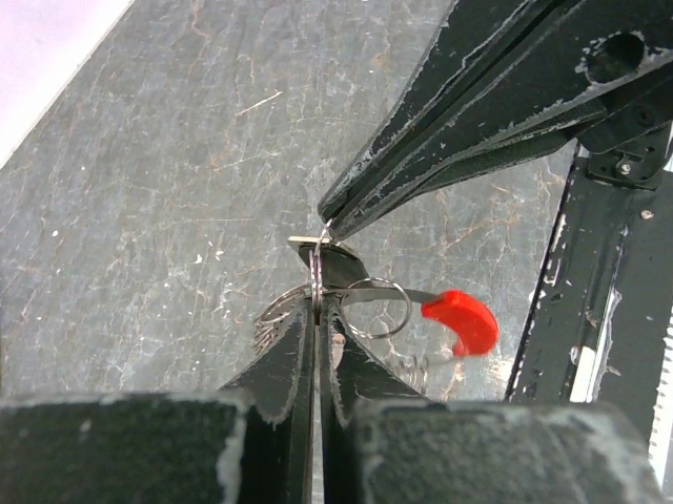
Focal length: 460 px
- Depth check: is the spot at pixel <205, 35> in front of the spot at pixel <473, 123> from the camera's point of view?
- No.
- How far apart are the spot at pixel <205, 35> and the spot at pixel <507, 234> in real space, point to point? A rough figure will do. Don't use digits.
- Fifty-two centimetres.
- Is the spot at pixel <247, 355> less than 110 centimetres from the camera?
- Yes.
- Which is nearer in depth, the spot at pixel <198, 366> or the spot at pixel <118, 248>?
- The spot at pixel <198, 366>.
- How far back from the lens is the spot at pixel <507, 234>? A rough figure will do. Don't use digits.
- Forty-eight centimetres.
